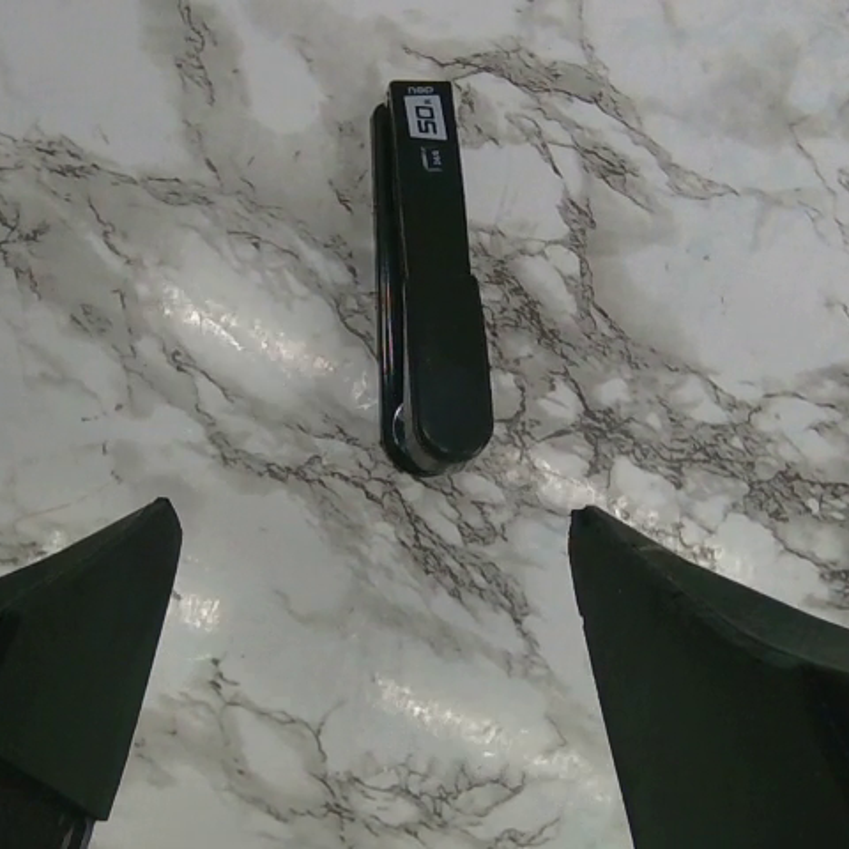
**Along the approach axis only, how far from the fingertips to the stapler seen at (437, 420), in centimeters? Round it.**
7 cm

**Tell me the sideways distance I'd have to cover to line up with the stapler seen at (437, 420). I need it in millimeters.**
right: 18 mm

